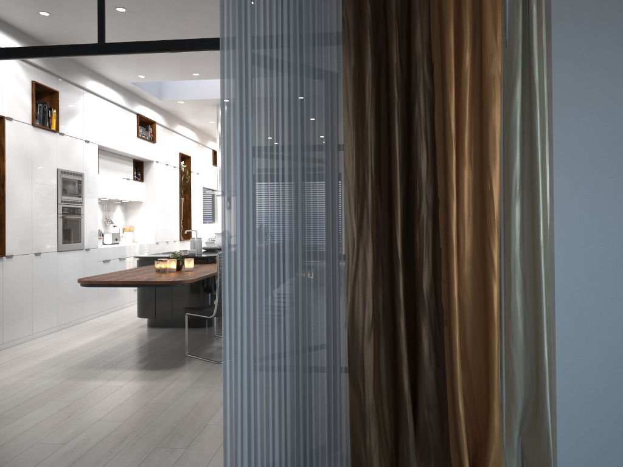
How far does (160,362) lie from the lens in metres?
4.95

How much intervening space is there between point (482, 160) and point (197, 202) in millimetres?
10176

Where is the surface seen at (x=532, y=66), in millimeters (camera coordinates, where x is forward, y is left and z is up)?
(2110, -863, 598)

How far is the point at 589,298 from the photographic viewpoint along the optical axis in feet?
7.17

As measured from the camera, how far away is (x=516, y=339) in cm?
212

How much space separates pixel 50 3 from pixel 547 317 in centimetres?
272

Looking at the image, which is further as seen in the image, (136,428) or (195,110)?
(195,110)

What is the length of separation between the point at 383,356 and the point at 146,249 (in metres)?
7.60

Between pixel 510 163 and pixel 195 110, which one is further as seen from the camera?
pixel 195 110

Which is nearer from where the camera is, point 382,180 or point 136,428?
point 382,180

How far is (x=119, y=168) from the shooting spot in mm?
8592

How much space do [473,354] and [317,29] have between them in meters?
1.47

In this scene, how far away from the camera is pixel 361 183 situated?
2.11 meters

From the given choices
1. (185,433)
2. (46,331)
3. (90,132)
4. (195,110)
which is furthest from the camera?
(195,110)

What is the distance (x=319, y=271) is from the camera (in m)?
2.25

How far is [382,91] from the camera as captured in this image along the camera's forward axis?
2172 mm

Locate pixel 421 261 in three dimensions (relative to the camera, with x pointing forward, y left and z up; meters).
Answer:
(2.13, -0.44, -0.17)

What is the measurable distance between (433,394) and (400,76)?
1280 mm

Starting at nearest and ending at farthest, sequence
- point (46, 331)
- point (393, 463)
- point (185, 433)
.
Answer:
1. point (393, 463)
2. point (185, 433)
3. point (46, 331)

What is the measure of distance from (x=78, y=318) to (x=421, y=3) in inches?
247

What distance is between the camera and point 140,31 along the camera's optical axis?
263 cm

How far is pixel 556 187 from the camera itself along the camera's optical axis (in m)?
2.20

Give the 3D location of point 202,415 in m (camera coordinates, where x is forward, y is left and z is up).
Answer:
(3.55, 0.72, -1.29)
